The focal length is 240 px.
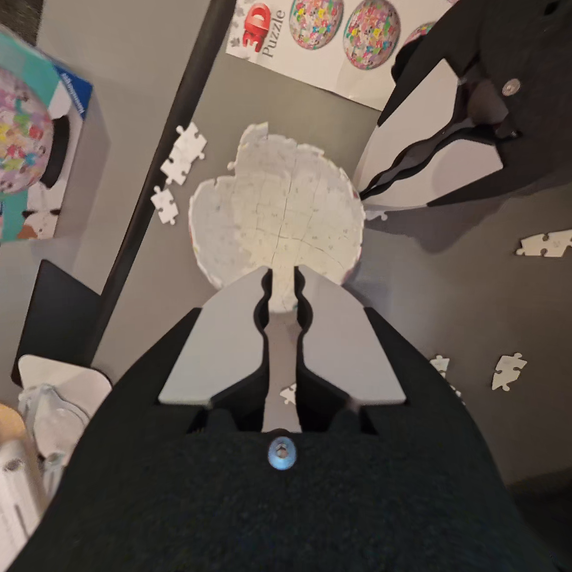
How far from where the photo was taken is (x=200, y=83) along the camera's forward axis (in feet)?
0.764

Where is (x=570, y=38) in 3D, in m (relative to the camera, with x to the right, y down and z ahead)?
(0.110, -0.095, 0.093)

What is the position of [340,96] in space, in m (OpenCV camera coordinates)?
(0.049, -0.171, 0.216)

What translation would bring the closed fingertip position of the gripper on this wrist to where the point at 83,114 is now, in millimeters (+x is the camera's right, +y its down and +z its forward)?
(-217, -176, 116)

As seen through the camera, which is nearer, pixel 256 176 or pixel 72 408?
pixel 256 176

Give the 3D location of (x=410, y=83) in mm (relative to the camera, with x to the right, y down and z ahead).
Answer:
(68, -110, 131)

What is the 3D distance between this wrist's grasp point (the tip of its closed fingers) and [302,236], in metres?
0.068

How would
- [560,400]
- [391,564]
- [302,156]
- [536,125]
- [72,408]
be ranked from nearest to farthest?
[391,564] → [536,125] → [302,156] → [560,400] → [72,408]

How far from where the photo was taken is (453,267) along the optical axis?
239 millimetres

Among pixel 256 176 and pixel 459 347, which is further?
pixel 459 347

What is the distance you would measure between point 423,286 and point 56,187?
427 mm

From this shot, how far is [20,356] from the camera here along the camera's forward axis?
385 mm

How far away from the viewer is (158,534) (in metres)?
0.039

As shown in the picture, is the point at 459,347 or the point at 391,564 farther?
the point at 459,347

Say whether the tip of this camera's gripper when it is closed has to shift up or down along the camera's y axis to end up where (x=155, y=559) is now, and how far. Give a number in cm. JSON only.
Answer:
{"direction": "down", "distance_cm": 5.2}

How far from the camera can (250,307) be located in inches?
3.72

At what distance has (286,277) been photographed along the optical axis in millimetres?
201

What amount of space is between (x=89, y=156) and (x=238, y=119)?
182 millimetres

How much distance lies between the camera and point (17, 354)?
1.265 ft

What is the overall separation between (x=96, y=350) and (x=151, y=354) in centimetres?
37.3

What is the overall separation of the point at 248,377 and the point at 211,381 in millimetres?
10

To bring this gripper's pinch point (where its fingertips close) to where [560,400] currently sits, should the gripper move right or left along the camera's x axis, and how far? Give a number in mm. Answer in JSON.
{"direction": "right", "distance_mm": 292}

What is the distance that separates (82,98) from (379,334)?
0.363 metres

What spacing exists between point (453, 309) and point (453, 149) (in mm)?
173

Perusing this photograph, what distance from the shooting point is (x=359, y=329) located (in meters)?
0.084

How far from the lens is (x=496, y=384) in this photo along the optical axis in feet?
0.851

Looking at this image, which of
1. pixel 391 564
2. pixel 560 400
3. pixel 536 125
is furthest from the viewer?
pixel 560 400
